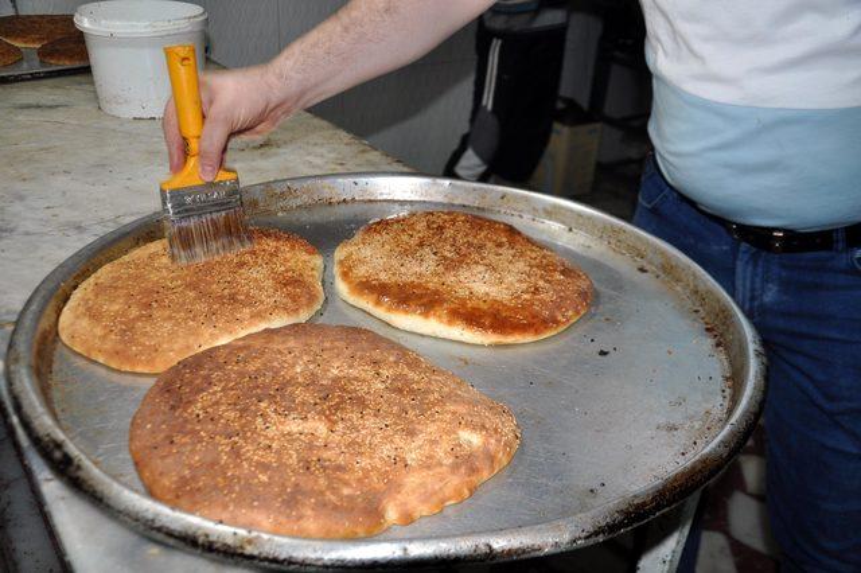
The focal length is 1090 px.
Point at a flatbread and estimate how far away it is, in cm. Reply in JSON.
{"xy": [315, 435], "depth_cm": 76.5}
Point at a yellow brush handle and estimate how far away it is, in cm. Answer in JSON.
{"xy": [187, 115], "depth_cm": 89.7}
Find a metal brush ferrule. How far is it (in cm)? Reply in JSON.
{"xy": [201, 199], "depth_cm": 91.5}
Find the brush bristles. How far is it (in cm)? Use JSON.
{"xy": [207, 236], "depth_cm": 93.5}
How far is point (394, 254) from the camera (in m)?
0.97
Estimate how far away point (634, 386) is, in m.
0.85
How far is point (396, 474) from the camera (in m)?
0.75
